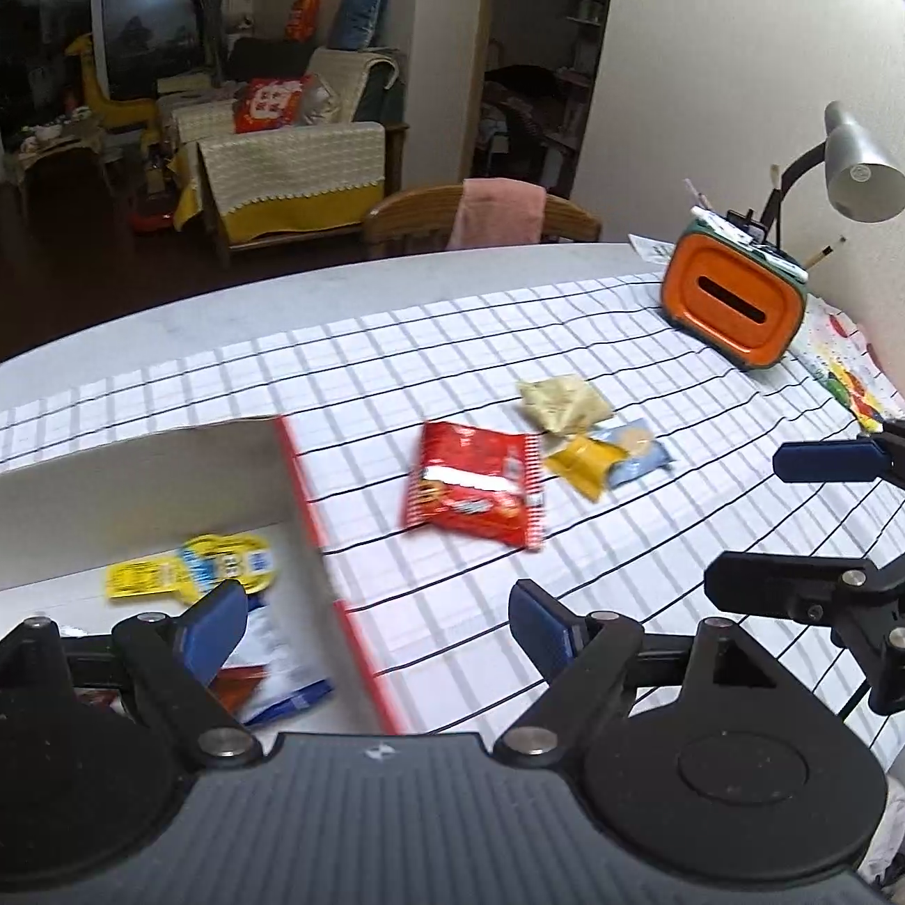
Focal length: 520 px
Q: Report the point-to-point distance between the light blue packet near column 639, row 450 and the yellow packet near column 583, row 460. Reply in plain English.
A: The segment joining the light blue packet near column 639, row 450 and the yellow packet near column 583, row 460 has a length of 6.4 cm.
Q: Do you know how wide the red snack bag near column 472, row 484 is? Reply in plain English.
A: The true width of the red snack bag near column 472, row 484 is 10.6 cm.
Q: Which one's further back, the pink towel near column 500, row 213 or the red snack bag near column 472, row 484? Reply in plain English.
A: Of the pink towel near column 500, row 213 and the red snack bag near column 472, row 484, the more remote from the camera is the pink towel.
Q: Determine the distance from the pale green packet near column 566, row 401 to the red snack bag near column 472, row 484. Reply in plain English.
A: The segment joining the pale green packet near column 566, row 401 and the red snack bag near column 472, row 484 has a length of 12.7 cm.
Q: Which is at less depth: the orange tissue holder near column 733, row 300 or the light blue packet near column 639, row 450? Reply in plain English.
A: Between the orange tissue holder near column 733, row 300 and the light blue packet near column 639, row 450, the lens is nearest to the light blue packet.
